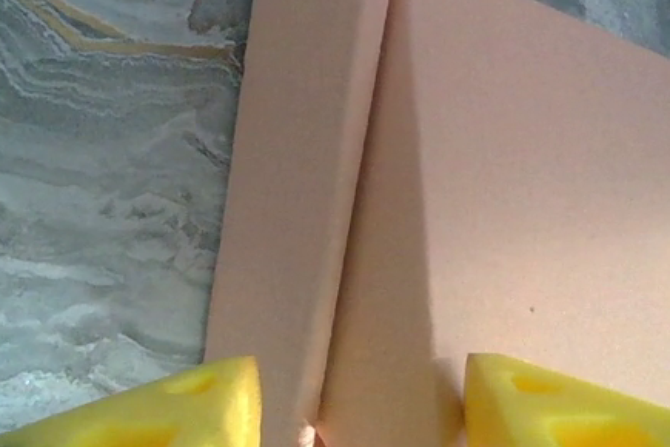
Give the along-axis distance from the fingertip plane to the salmon-coloured cardboard paper box at [469, 171]. Answer in cm. Answer in JSON. -> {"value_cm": 2.6}
Move the jaws to point at the salmon-coloured cardboard paper box at [469, 171]: how far each way in cm? Answer in JSON. Count right and up as positive. -> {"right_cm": 1.9, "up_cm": 2.4}
